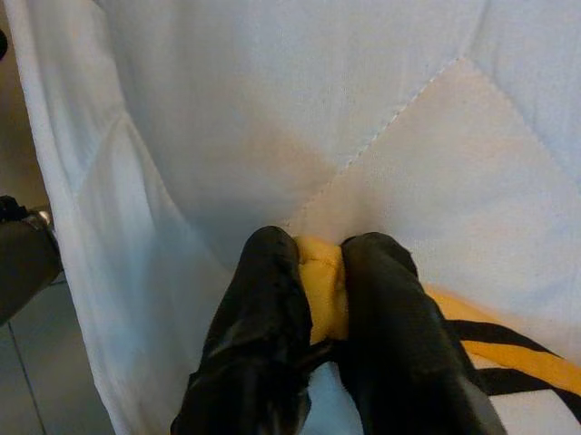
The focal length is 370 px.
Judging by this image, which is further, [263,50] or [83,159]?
[83,159]

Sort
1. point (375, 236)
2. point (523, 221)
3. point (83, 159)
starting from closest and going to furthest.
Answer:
1. point (375, 236)
2. point (523, 221)
3. point (83, 159)

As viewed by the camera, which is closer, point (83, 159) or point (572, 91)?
point (572, 91)

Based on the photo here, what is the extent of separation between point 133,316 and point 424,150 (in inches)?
4.18

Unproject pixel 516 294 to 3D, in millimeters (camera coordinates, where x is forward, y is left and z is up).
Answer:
(106, -65, -23)

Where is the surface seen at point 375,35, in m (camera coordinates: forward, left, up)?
(0.095, -0.022, 0.047)

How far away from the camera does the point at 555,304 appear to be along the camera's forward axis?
0.321 ft

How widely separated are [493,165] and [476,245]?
0.082ft

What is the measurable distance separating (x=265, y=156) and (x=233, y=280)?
1.48 inches

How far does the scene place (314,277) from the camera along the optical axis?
7.9cm

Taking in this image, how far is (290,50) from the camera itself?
0.306ft

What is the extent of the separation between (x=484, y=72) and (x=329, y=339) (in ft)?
0.248

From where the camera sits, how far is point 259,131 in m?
0.094

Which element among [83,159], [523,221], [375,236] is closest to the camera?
[375,236]

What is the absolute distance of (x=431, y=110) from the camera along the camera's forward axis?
0.091 m

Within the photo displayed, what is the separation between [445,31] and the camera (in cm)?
9.5

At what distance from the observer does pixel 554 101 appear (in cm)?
8.7

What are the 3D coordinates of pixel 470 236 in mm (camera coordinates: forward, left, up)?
(103, -51, -6)

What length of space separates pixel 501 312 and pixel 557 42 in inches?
2.71

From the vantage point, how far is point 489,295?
110 millimetres

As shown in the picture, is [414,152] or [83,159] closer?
[414,152]

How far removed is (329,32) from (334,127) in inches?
1.05

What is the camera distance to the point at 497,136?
0.094m
